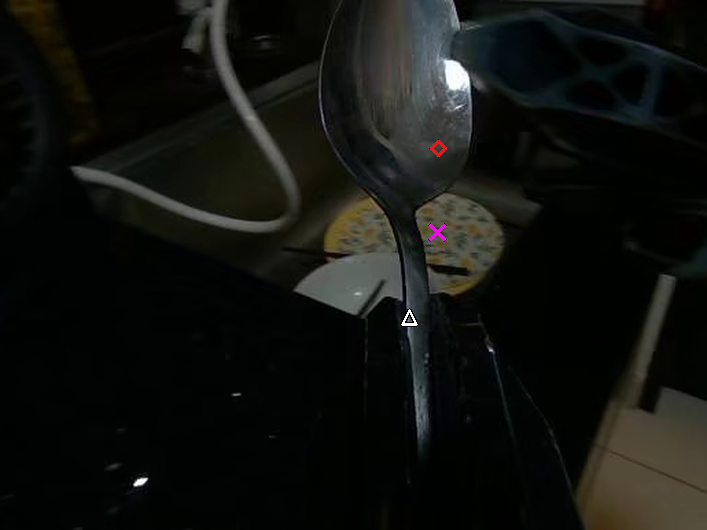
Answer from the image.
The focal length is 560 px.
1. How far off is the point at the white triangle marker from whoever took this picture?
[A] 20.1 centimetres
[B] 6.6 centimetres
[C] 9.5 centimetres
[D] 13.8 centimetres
[C]
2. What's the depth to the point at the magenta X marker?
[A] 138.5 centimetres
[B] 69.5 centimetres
[B]
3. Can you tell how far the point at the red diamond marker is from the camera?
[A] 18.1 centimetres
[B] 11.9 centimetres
[B]
